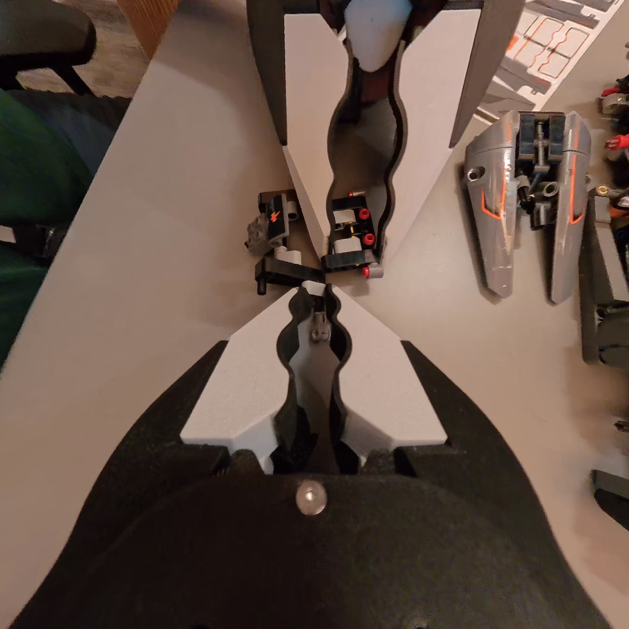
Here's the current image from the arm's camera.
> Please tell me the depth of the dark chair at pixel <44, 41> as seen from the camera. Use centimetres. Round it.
about 29 centimetres
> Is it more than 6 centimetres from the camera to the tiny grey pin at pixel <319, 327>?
yes
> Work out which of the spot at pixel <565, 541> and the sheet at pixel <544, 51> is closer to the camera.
the spot at pixel <565, 541>
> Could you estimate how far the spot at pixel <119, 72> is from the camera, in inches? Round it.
about 47 inches
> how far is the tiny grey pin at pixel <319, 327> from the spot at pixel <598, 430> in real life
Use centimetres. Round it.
about 15 centimetres
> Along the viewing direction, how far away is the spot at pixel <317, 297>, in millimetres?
about 145 millimetres
